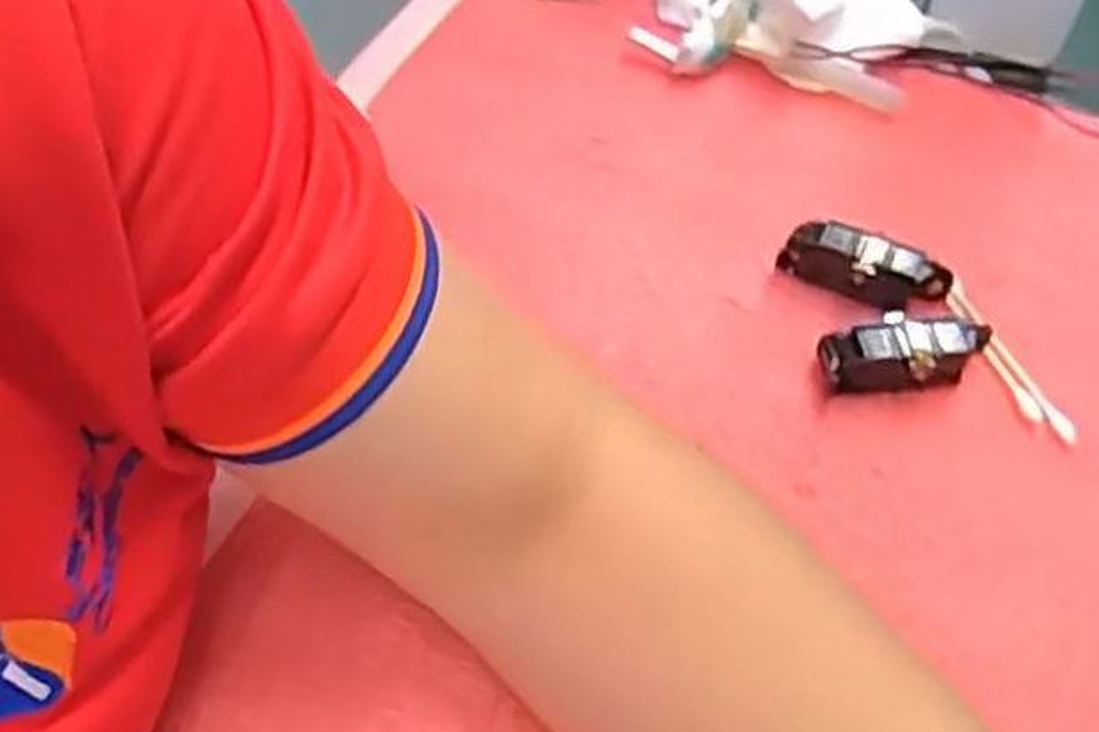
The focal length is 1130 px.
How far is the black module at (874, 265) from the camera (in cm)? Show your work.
Edge pixels: (786, 238), (946, 296)
Physical size ≈ 6.0 cm
Apparent size = √((946 − 786)² + (296 − 238)²) = 170 px
Distance from the camera = focal length × physical size / apparent size = 1130 × 6.0 / 170 = 39.9 cm
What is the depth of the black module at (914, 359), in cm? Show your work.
Edge pixels: (816, 354), (991, 338)
Physical size ≈ 5.8 cm
Apparent size = √((991 − 816)² + (354 − 338)²) = 176 px
Distance from the camera = focal length × physical size / apparent size = 1130 × 5.8 / 176 = 37.2 cm
